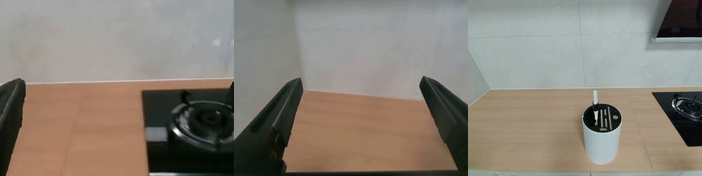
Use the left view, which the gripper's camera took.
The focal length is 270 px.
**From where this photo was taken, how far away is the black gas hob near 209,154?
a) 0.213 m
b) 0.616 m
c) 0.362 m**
b)

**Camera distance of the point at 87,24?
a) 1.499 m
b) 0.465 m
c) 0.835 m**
c)

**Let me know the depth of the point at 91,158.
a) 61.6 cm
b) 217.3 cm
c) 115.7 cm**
a)

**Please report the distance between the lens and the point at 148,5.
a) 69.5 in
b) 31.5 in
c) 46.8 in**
b)

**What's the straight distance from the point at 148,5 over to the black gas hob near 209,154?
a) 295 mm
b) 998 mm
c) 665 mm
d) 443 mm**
d)

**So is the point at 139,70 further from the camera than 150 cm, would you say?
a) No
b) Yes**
a)

